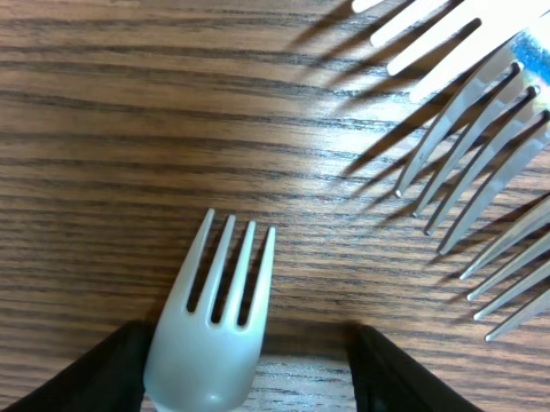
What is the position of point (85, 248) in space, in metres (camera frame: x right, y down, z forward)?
(-0.048, 0.011, 0.090)

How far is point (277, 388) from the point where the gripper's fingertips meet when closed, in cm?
1.8

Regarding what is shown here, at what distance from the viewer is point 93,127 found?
0.09 m

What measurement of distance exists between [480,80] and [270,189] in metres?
0.05

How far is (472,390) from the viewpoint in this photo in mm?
103

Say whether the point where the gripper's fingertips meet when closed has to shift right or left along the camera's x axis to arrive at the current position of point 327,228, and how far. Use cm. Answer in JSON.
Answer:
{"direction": "right", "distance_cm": 2.0}

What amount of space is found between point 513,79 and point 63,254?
0.378ft

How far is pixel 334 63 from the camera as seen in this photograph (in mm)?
85

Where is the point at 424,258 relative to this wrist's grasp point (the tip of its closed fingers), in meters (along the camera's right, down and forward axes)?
(0.044, -0.021, 0.000)

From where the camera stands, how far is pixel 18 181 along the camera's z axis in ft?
0.28

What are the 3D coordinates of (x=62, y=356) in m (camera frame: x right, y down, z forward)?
(-0.057, 0.040, 0.095)

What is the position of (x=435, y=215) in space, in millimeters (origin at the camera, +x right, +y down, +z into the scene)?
(39, 2, 93)

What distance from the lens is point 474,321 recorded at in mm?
99

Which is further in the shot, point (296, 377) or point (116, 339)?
point (296, 377)

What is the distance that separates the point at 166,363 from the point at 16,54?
0.08m

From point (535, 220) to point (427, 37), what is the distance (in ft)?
0.17

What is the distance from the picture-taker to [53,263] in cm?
9.0

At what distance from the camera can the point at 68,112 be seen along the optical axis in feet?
0.28

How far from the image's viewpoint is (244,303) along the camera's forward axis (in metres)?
0.09

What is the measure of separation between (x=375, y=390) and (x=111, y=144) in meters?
0.08

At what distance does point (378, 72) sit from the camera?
0.283 feet

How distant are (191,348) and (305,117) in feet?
0.20
